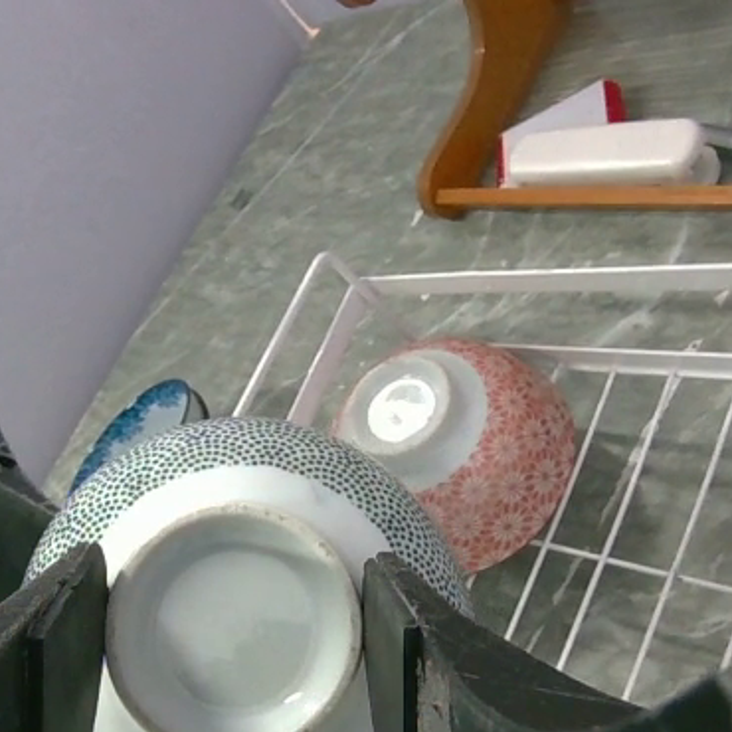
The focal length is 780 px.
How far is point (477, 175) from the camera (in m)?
0.51
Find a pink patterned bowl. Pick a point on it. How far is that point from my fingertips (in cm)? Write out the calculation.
Where the fingertips would meet: pixel (255, 557), depth ~ 14.9 cm
Pink patterned bowl: pixel (452, 414), depth ~ 31.4 cm
Forward = object depth - fingertip depth = 31.4 - 14.9 = 16.5 cm
Right of the fingertips ~ 7.6 cm
Down from the fingertips ~ -3.9 cm
Total distance = sqrt(forward**2 + right**2 + down**2) = sqrt(16.5**2 + 7.6**2 + (-3.9)**2) = 18.6 cm
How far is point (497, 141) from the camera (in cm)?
50.9
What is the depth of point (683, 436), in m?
0.35
